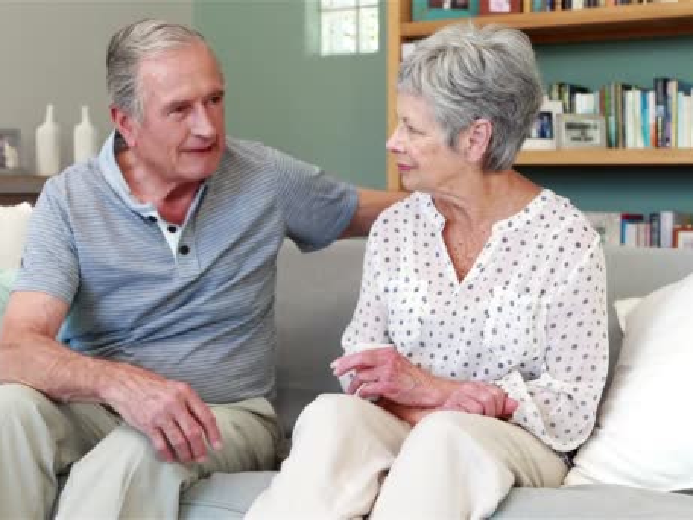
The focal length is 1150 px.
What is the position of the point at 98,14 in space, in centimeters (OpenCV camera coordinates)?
(-98, -97, 455)

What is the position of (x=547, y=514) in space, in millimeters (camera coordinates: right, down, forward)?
(247, 312, 1415)

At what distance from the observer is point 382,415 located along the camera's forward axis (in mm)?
1602

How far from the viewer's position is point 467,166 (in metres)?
1.74

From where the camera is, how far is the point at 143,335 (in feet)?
6.28

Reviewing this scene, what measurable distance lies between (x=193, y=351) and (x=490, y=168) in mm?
575

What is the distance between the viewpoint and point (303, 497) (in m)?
1.43

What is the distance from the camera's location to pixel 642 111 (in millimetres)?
3762

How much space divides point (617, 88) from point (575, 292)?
2.35 m

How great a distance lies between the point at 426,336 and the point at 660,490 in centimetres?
41

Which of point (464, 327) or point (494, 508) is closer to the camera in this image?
point (494, 508)

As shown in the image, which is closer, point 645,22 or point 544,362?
point 544,362

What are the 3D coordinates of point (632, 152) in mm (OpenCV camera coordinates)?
(915, -342, 3689)

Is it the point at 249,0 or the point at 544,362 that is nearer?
the point at 544,362

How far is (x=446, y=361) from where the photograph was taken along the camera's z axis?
1.73 m

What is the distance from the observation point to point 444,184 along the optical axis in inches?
69.3

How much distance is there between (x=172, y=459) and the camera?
1.57 m

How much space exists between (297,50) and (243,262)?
2.99 m

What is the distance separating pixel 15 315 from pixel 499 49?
835 mm

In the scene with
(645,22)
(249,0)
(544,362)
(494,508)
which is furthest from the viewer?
(249,0)

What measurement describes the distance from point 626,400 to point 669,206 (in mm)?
2486

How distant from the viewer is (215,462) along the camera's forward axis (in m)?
1.72

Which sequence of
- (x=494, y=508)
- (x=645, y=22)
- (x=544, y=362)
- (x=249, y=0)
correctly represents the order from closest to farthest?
(x=494, y=508) → (x=544, y=362) → (x=645, y=22) → (x=249, y=0)
